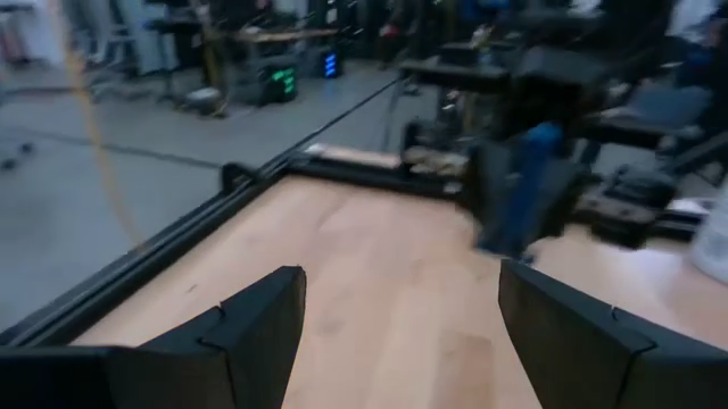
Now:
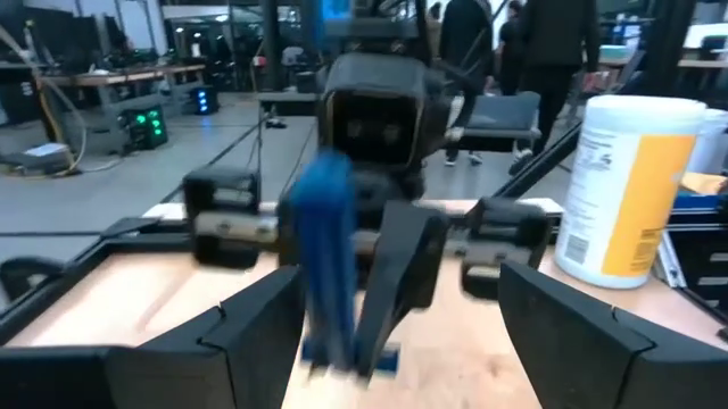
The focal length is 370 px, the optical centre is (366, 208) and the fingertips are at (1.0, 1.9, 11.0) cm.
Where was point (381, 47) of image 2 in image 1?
[561, 39]
